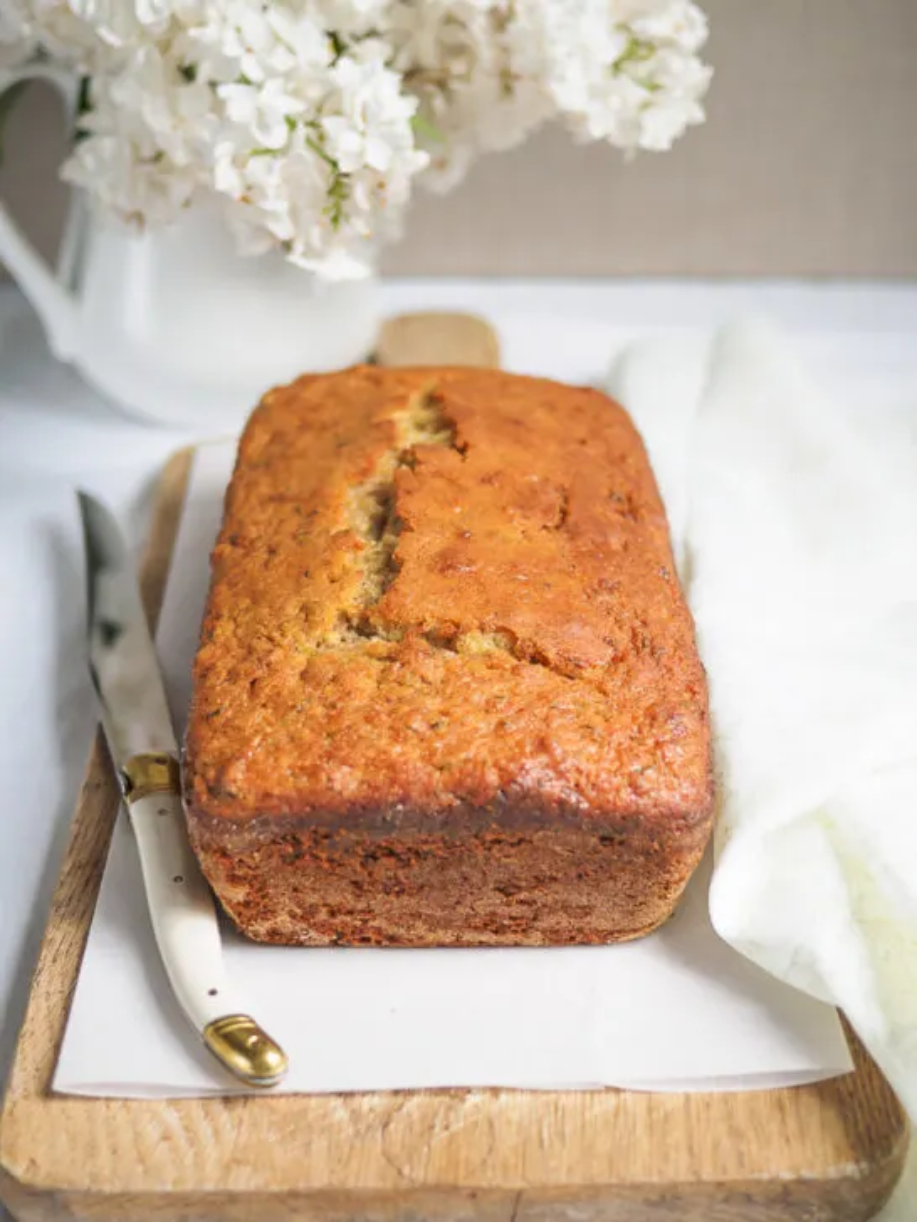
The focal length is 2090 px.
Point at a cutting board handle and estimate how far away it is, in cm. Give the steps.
Pixel: (437, 341)
Opposite edges: (378, 338), (499, 344)
Size in pixels = √((499 − 378)² + (344 − 338)²) = 121 px
Real size ≈ 4.2 cm
Distance from the camera = focal length × real size ÷ size in pixels = 2090 × 4.2 ÷ 121 = 72.5 cm
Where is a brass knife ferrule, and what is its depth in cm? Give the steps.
Pixel: (246, 1049)
Opposite edges: (209, 1023), (281, 1076)
Size in pixels = √((281 − 209)² + (1076 − 1023)²) = 89 px
Real size ≈ 2.0 cm
Distance from the camera = focal length × real size ÷ size in pixels = 2090 × 2.0 ÷ 89 = 47.0 cm
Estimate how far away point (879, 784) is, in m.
0.509
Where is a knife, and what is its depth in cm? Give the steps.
Pixel: (163, 804)
Opposite edges: (83, 492), (239, 1076)
Size in pixels = √((239 − 83)² + (1076 − 492)²) = 604 px
Real size ≈ 15.2 cm
Distance from the camera = focal length × real size ÷ size in pixels = 2090 × 15.2 ÷ 604 = 52.6 cm
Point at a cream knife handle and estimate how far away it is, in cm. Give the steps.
Pixel: (192, 925)
Opposite edges: (135, 757), (252, 1083)
Size in pixels = √((252 − 135)² + (1083 − 757)²) = 346 px
Real size ≈ 8.2 cm
Distance from the camera = focal length × real size ÷ size in pixels = 2090 × 8.2 ÷ 346 = 49.5 cm
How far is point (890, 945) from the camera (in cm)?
48.3
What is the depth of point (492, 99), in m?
0.602
